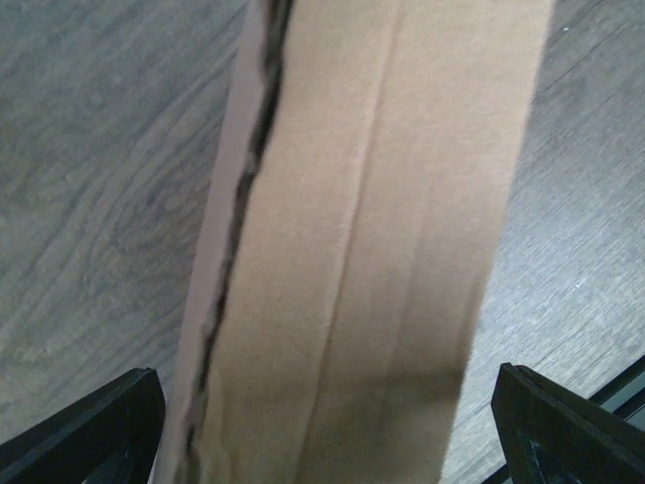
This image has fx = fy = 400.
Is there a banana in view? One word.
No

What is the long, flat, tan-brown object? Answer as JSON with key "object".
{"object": "cardboard box"}

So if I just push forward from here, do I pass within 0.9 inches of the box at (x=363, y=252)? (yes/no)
no

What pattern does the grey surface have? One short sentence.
The grey surface has a wood-grain pattern.

